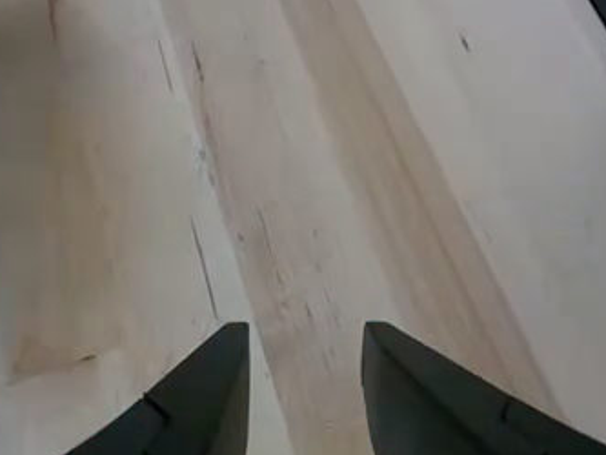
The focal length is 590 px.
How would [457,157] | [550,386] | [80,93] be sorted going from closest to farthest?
[550,386]
[457,157]
[80,93]

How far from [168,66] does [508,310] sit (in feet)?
0.487

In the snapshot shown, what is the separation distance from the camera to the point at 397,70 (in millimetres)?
210

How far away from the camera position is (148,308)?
19.6 centimetres

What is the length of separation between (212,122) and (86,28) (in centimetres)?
7.3

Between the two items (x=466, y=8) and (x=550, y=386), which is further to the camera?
(x=466, y=8)

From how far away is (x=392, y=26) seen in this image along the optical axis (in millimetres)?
215

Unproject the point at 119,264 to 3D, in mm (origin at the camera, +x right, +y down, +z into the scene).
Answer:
(-65, 13, 202)

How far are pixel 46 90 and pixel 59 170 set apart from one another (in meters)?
0.037

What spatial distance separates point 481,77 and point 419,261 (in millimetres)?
67

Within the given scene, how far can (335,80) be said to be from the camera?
0.212m

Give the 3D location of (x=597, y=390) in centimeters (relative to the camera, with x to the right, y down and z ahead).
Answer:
(8.3, 4.6, 17.2)

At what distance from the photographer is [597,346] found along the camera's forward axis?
0.175m

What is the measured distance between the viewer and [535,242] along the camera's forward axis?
0.186 meters

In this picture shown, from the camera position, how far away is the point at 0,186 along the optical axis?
0.717ft

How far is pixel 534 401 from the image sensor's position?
0.567 feet

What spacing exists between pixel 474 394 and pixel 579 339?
0.378 feet

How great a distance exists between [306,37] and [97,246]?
0.353 ft

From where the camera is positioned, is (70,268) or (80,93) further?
(80,93)

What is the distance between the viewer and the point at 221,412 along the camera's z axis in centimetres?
7.0

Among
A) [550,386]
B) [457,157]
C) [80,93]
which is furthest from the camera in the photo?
[80,93]

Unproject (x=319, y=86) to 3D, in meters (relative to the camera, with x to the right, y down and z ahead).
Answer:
(0.005, -0.050, 0.212)
